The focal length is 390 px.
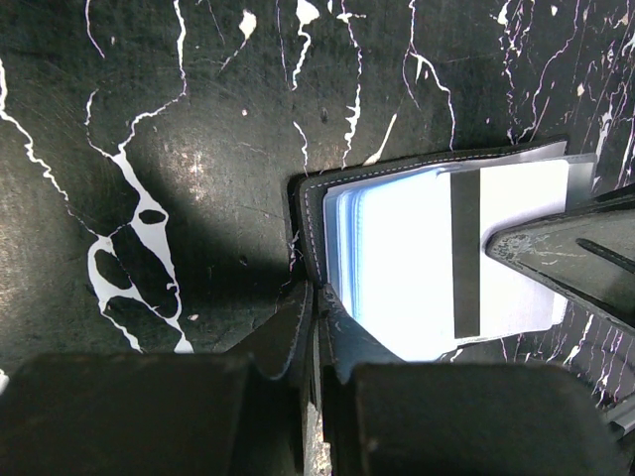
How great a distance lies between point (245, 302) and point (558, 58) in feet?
0.636

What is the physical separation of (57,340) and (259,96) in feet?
0.317

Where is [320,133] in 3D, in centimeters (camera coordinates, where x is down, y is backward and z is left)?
(-3.9, -13.8, -0.1)

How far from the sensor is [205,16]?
0.364 ft

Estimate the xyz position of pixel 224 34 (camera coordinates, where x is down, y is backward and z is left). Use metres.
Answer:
(-0.062, -0.115, 0.028)

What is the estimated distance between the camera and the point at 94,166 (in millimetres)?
107

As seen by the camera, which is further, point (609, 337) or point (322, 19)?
point (609, 337)

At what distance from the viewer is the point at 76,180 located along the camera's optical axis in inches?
4.16

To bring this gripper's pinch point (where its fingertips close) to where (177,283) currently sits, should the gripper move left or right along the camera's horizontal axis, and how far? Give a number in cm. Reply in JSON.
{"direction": "left", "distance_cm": 4.5}

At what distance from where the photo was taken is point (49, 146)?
0.101m

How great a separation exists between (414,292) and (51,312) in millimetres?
131

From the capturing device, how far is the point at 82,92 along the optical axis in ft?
0.333

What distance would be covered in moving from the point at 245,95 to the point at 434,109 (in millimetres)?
82

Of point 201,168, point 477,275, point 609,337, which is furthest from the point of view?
point 609,337

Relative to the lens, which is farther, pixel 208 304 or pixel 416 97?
pixel 416 97

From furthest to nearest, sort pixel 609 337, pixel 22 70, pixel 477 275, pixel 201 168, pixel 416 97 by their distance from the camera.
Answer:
pixel 609 337 > pixel 477 275 > pixel 416 97 > pixel 201 168 > pixel 22 70

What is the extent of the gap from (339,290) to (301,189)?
0.042 meters

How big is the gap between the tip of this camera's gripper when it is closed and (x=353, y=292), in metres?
0.016

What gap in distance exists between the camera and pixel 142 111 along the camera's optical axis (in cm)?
10.9

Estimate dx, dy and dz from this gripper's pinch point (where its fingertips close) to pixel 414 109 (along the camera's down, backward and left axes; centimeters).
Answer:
(-7.3, -0.7, -4.1)

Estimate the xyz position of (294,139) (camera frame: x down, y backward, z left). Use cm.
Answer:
(-3.5, -13.4, 0.9)

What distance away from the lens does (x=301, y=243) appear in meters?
0.146

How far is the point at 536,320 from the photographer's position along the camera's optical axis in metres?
0.187

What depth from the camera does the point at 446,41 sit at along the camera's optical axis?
15.6 centimetres

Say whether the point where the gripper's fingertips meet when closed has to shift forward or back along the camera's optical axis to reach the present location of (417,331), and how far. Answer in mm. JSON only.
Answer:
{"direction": "forward", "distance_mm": 24}

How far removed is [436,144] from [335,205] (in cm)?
6.0

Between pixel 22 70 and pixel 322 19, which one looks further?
pixel 322 19
